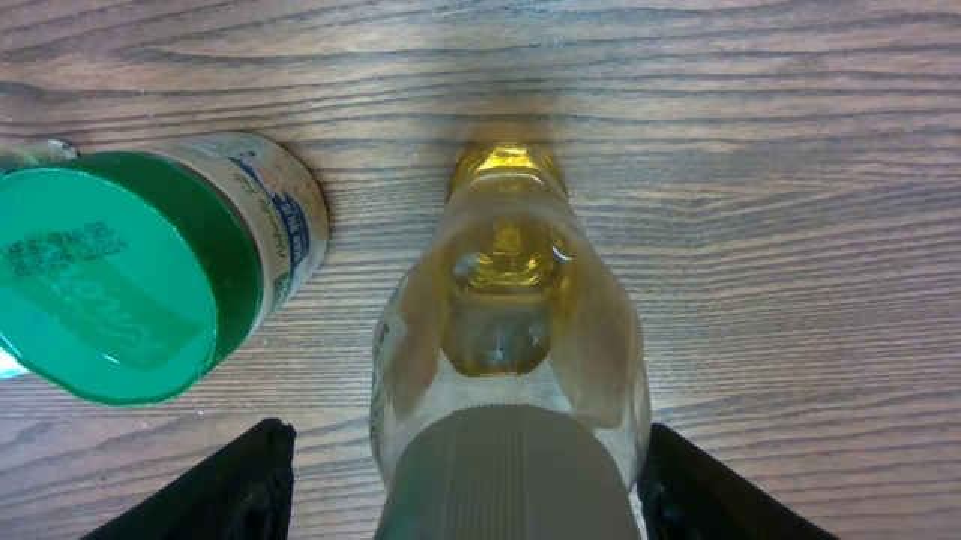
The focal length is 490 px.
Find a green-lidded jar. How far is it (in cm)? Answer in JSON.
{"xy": [165, 234], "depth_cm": 11.7}
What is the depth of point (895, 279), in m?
0.192
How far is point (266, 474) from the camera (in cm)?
7.7
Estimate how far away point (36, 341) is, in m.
0.127
